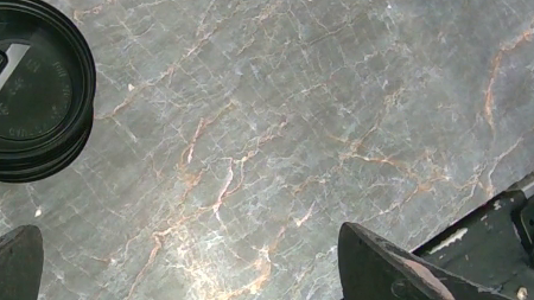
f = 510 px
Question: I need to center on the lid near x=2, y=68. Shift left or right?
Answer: left

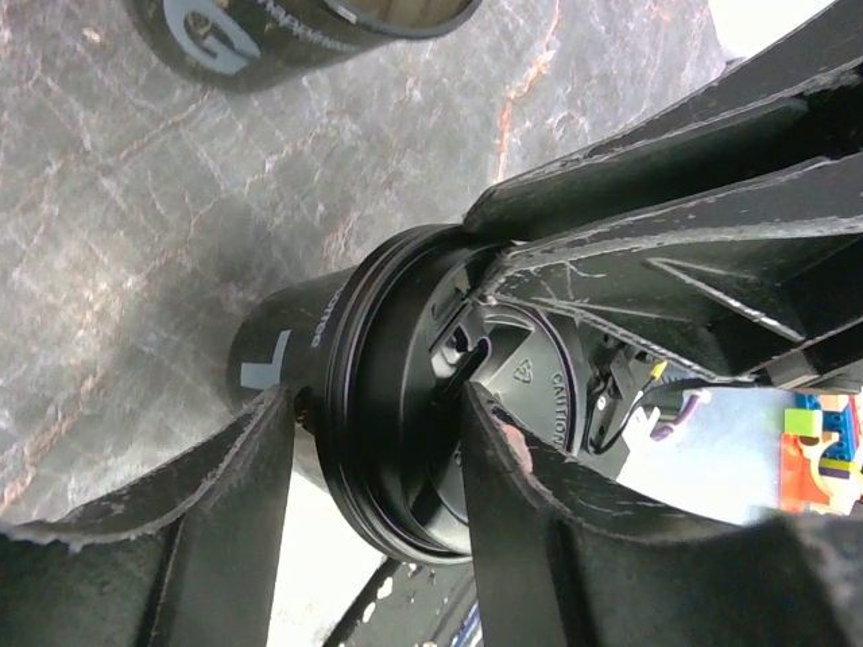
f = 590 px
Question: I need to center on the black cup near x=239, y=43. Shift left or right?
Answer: left

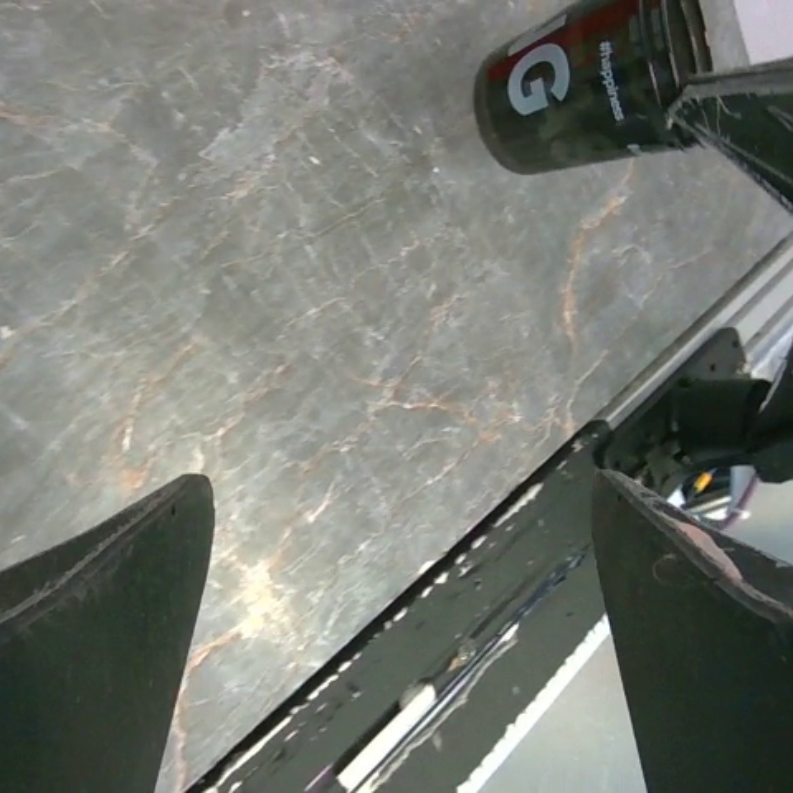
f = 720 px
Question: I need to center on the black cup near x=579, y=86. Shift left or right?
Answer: right

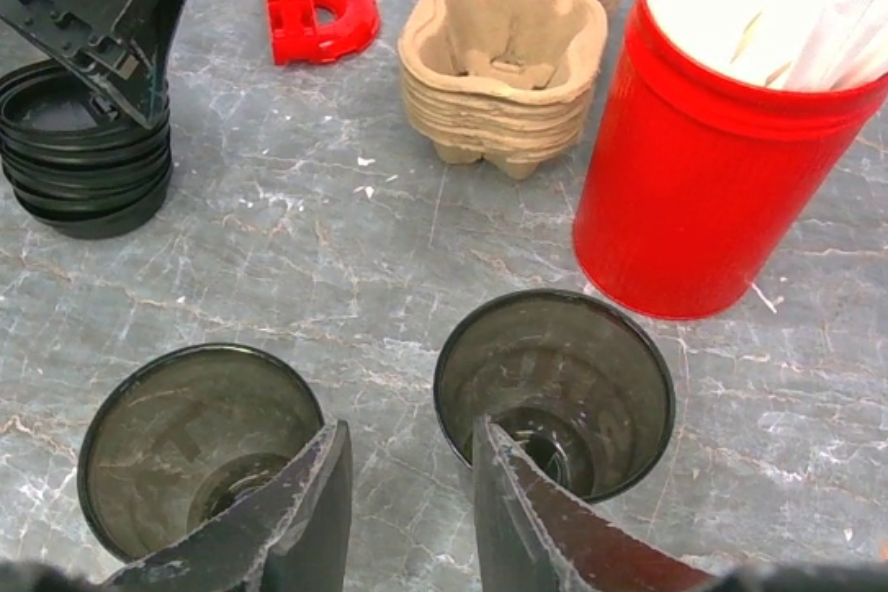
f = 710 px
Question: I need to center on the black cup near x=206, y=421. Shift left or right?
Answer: left

